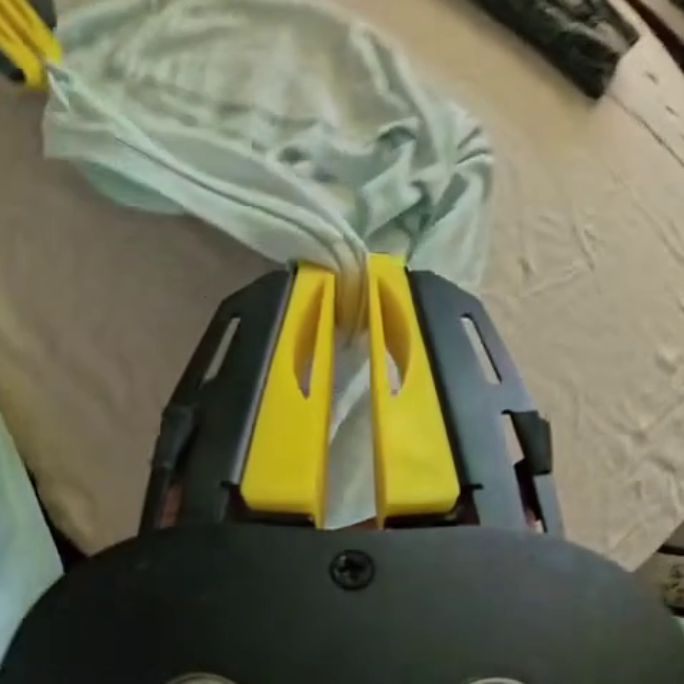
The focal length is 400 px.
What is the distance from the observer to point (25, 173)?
23.5 centimetres

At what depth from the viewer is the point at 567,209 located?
1.152ft

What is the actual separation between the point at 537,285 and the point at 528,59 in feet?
1.015

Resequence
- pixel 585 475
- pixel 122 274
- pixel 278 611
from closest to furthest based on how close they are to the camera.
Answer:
pixel 278 611
pixel 122 274
pixel 585 475

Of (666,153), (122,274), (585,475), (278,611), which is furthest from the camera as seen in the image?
(666,153)

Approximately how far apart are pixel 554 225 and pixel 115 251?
0.377 m

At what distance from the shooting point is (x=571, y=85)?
1.308 ft

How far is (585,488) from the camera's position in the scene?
30.7 cm

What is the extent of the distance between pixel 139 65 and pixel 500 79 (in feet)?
1.217

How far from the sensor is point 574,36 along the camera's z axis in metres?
0.353

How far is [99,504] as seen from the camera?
226mm

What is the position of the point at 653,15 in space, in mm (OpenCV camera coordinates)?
(712, -683, 526)

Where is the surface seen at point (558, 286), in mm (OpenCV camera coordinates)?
(196, -43, 331)

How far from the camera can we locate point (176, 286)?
25.6 centimetres

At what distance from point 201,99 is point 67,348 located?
0.210 metres

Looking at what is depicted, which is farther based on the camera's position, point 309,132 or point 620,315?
point 620,315

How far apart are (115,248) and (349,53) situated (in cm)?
25.7

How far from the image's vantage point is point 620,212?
0.375 meters

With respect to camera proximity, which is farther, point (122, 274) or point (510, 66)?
point (510, 66)

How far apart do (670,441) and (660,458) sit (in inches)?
0.99

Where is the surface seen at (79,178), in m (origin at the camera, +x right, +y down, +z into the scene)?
(-0.199, -0.113, 0.247)

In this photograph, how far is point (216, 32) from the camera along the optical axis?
274 mm
